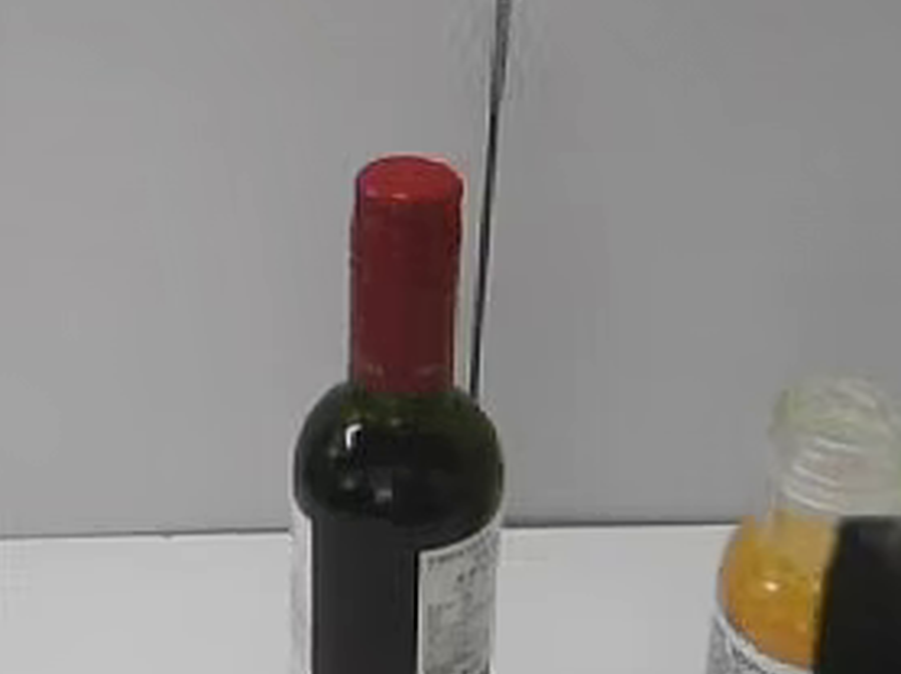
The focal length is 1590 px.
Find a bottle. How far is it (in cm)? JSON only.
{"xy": [393, 529], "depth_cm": 43.6}
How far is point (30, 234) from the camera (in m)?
0.601
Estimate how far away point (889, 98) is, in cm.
58.8
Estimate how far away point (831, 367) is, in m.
0.640
